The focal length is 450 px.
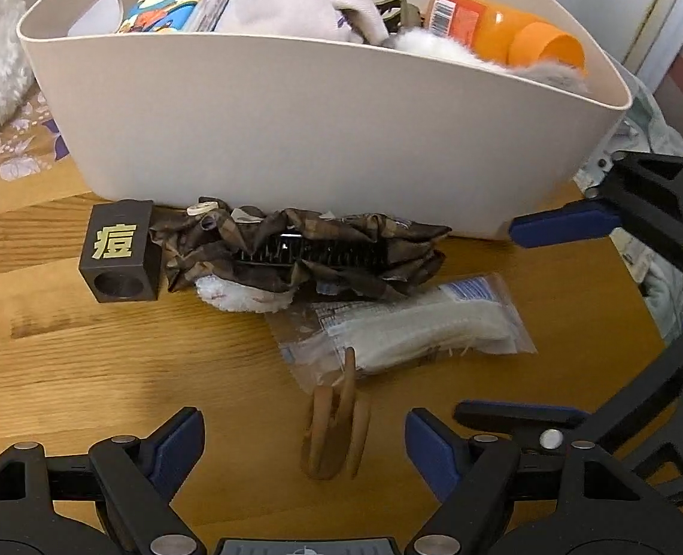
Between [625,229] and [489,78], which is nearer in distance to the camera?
[489,78]

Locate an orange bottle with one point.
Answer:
(505, 35)

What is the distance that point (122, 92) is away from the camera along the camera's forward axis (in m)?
0.154

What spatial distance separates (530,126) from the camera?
16.8 cm

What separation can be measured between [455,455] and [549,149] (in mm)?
144

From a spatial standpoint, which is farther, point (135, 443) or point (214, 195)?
point (214, 195)

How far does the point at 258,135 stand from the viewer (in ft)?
0.582

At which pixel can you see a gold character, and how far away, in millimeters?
(117, 240), 185 millimeters

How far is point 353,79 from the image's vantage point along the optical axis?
15.2 centimetres

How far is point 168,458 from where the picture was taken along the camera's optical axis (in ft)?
0.340

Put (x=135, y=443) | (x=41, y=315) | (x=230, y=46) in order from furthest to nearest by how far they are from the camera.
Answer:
(x=41, y=315)
(x=230, y=46)
(x=135, y=443)

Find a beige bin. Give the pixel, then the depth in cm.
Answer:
[319,115], 16.8 cm

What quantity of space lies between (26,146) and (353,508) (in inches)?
12.39

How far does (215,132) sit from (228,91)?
2.4 centimetres

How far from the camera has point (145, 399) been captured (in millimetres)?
180

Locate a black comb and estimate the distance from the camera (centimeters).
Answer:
(327, 252), 18.8 centimeters

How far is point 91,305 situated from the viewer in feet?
0.654

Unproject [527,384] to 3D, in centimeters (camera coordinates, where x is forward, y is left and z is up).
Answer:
(21.3, -9.8, -5.4)

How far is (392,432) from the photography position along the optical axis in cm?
18.9

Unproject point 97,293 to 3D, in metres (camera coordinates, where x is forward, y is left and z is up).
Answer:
(0.194, 0.118, -0.006)

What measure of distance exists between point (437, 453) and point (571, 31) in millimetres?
261
